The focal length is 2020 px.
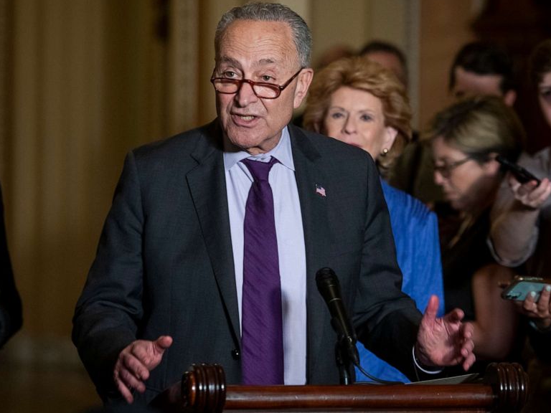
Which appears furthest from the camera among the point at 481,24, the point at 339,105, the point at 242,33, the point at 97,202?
the point at 97,202

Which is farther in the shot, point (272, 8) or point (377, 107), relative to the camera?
point (377, 107)

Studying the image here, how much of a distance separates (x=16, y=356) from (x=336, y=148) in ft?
39.4

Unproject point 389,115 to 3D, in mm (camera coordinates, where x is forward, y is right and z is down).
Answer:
(6926, 389, -311)

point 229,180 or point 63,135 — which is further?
point 63,135

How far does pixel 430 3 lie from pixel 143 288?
8.37 meters

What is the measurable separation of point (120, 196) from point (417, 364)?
34.4 inches

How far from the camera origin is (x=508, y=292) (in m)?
5.32

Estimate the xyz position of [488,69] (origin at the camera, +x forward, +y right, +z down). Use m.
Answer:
(9.29, 0.98, -0.63)

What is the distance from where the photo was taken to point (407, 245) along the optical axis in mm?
6628

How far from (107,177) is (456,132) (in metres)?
9.68

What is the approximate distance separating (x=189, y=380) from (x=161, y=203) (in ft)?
4.03

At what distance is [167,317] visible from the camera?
502cm

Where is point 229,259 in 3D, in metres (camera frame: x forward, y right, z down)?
(4.99, -0.11, 0.13)

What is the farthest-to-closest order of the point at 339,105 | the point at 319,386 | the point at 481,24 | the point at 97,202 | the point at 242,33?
the point at 97,202 > the point at 481,24 > the point at 339,105 > the point at 242,33 > the point at 319,386

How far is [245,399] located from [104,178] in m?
13.1

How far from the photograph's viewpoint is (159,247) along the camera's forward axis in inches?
199

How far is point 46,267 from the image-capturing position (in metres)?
17.1

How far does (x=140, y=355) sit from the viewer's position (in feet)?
13.9

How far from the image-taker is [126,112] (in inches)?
673

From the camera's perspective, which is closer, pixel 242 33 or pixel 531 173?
pixel 242 33

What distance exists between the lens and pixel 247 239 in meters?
5.08

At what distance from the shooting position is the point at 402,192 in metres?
6.82
